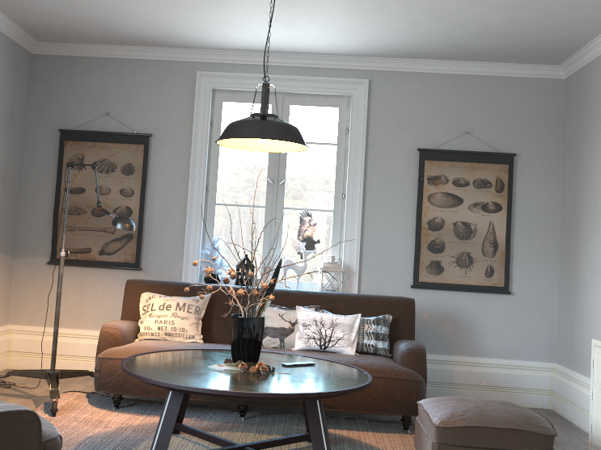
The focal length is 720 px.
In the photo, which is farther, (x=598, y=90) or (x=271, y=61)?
(x=271, y=61)

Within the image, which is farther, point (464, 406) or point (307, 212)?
point (307, 212)

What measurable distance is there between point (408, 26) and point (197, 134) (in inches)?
76.8

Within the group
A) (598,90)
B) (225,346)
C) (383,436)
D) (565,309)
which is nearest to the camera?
(383,436)

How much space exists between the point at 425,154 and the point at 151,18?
2.41 m

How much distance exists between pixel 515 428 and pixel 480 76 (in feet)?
11.4

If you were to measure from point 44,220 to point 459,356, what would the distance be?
3.58 meters

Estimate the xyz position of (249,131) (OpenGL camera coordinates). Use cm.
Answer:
(-26, 48, -361)

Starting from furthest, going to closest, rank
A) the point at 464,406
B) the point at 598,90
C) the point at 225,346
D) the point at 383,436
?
the point at 598,90, the point at 225,346, the point at 383,436, the point at 464,406

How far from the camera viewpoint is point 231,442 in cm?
382

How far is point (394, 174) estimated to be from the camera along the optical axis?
5.91 metres

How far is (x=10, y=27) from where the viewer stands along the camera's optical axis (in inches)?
213

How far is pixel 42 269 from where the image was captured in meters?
5.92

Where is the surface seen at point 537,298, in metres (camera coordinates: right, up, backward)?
(1.89, -0.59, -5.86)

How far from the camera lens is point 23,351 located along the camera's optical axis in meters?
5.85

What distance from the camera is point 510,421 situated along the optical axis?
129 inches

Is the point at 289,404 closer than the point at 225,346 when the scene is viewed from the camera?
Yes

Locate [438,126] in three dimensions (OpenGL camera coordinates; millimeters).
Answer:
(1128, 812, -5917)

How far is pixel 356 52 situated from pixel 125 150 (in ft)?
6.77

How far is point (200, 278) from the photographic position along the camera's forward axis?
19.5 ft

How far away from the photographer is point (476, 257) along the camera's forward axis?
584cm

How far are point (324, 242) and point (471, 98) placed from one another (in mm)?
1693

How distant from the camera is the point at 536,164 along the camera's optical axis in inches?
232
